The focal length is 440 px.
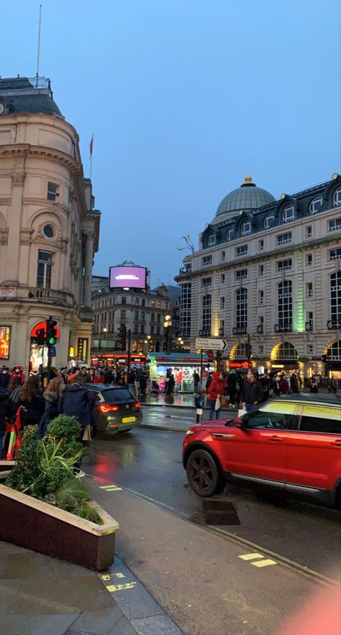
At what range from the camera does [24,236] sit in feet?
108

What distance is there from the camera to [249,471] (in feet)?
21.8

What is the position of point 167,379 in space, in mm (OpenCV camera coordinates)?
(-170, 4212, 29781)

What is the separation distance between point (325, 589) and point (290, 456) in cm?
224

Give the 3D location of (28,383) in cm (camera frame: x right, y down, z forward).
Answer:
(-268, 125, 829)

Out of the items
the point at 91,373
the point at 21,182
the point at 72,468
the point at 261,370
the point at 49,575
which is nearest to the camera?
the point at 49,575

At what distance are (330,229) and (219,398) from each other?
4298 centimetres

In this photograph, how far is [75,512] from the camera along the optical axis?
4.54 meters

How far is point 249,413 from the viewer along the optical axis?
6.95m

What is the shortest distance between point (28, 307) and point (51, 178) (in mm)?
10308

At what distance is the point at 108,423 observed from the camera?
40.3ft

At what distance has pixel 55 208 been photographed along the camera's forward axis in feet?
112

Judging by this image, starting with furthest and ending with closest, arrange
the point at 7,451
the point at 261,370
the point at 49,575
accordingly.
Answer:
the point at 261,370
the point at 7,451
the point at 49,575

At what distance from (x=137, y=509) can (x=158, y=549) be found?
54.5 inches

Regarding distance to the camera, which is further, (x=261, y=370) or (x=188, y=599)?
(x=261, y=370)

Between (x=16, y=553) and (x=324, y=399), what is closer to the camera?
(x=16, y=553)

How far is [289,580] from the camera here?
4203mm

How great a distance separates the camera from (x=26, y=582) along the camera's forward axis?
390cm

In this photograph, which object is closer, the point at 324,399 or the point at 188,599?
the point at 188,599

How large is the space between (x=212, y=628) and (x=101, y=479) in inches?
190

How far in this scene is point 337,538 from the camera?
546 centimetres

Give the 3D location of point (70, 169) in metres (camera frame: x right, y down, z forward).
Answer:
(-8.10, -12.08, 35.78)

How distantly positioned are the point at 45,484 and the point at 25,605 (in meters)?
1.56
